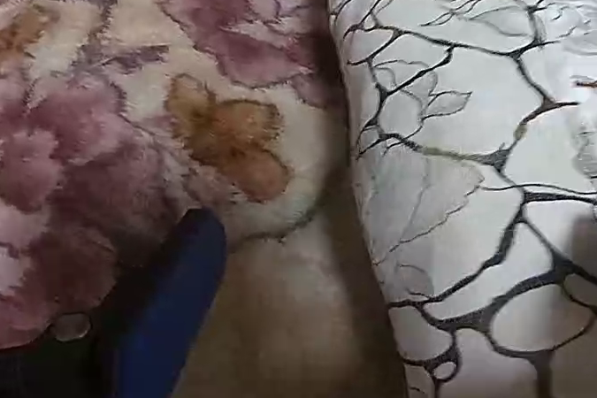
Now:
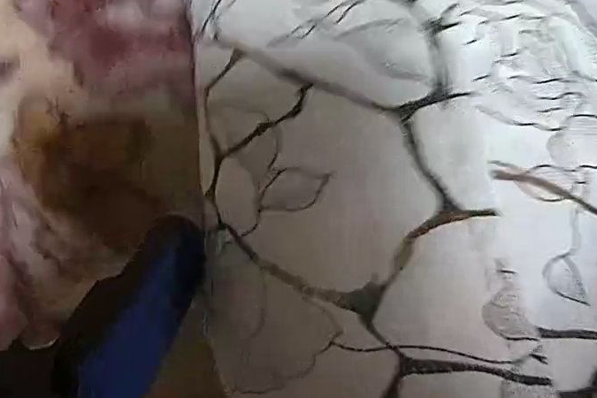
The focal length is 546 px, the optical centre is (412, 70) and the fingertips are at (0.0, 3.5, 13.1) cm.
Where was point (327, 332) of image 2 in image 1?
[474, 180]
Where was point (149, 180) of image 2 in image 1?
[281, 151]
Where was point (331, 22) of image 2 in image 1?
[464, 11]
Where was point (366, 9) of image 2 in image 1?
[487, 3]
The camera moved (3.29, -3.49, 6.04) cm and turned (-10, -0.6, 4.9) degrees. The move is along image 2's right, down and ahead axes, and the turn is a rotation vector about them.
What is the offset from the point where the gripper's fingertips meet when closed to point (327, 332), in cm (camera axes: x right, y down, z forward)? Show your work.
Match in image 1: (474, 180)
Lens distortion: too large to triangulate
Estimated depth ≈ 8.6 cm
Right of the camera ≈ -1.5 cm
Down from the camera ≈ 4.5 cm
Offset = (right, down, depth) - fingertips = (-1.5, 4.5, 8.6) - (0.0, 3.5, 13.1) = (-1.5, 1.0, -4.5) cm
Would closing now pinch that exact spot? maybe
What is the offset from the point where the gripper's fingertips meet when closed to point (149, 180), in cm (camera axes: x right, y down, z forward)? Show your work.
Match in image 1: (281, 151)
Lens distortion: too large to triangulate
Estimated depth ≈ 15.2 cm
Right of the camera ≈ -8.1 cm
Down from the camera ≈ 3.4 cm
Offset = (right, down, depth) - fingertips = (-8.1, 3.4, 15.2) - (0.0, 3.5, 13.1) = (-8.1, -0.1, 2.1) cm
Would closing now pinch that exact spot? no
